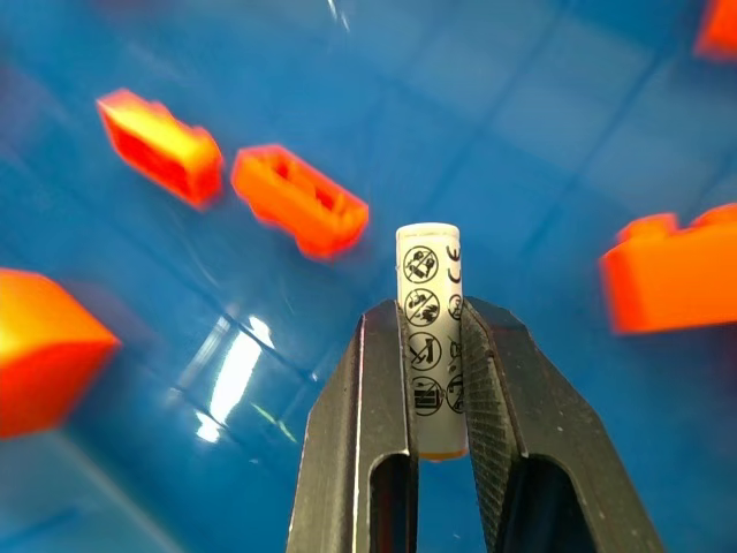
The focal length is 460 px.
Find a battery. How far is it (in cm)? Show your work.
Location: (431, 334)
Edge pixels: (427, 223), (435, 458)
Apparent size = √((435 - 427)² + (458 - 223)²) = 235 px
True size ≈ 5.1 cm
Distance from the camera = focal length · true size / apparent size = 460 · 5.1 / 235 = 10.0 cm
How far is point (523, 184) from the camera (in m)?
0.157
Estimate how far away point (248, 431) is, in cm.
14.8
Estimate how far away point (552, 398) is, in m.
0.066
